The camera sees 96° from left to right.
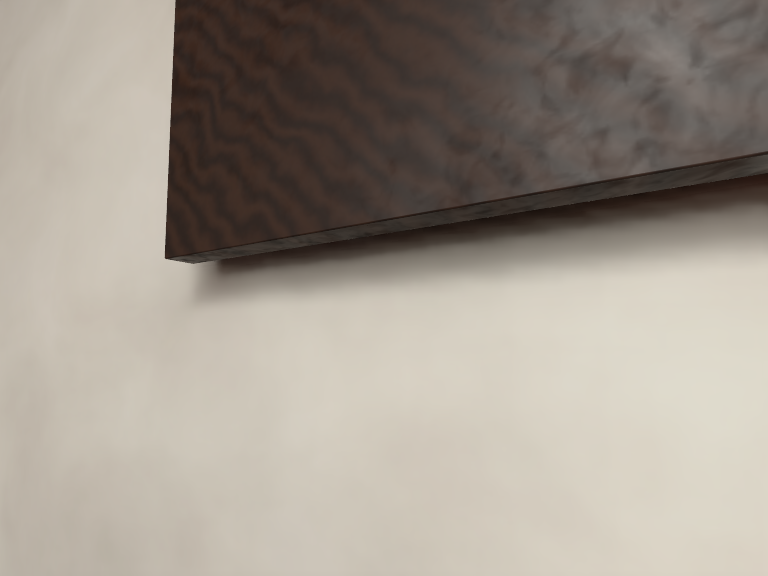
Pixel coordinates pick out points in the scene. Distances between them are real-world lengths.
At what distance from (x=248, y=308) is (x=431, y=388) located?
0.294 meters

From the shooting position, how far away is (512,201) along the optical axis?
30.9cm

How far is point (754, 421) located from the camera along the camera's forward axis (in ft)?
0.931

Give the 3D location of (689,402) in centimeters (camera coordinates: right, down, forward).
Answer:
(26.4, 9.9, 30.1)

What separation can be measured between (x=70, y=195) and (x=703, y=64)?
103.8 cm

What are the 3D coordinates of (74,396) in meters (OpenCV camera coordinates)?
(-0.598, 0.210, 0.673)

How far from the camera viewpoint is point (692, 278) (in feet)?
1.014

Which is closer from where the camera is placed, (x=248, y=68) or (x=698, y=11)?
(x=698, y=11)

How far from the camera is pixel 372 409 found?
16.54 inches

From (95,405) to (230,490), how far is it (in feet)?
1.162

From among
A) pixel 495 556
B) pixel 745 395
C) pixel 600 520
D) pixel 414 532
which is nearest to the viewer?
pixel 745 395

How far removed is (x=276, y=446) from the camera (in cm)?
47.1

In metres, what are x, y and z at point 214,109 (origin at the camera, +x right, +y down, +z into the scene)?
(-0.228, -0.240, 0.469)

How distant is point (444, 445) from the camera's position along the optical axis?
38.2 cm

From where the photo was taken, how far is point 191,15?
0.510 m

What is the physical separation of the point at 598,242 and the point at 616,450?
0.638ft

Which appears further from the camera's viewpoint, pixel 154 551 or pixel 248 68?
pixel 154 551

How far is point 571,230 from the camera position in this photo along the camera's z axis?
0.352 metres

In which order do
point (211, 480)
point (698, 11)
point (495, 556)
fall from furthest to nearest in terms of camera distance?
1. point (211, 480)
2. point (495, 556)
3. point (698, 11)

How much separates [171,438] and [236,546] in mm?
193

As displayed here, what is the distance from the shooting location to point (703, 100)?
253 mm

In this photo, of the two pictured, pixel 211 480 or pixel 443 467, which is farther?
pixel 211 480

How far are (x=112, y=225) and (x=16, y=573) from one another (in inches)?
28.33
